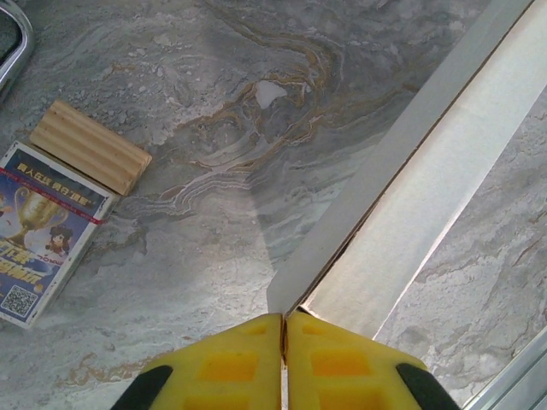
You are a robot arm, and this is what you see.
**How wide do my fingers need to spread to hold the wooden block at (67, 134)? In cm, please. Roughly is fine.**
approximately 3 centimetres

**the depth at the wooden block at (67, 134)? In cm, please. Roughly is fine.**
approximately 19 centimetres

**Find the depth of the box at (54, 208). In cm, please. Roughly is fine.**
approximately 19 centimetres

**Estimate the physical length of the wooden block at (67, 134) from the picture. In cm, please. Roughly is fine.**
approximately 6 centimetres

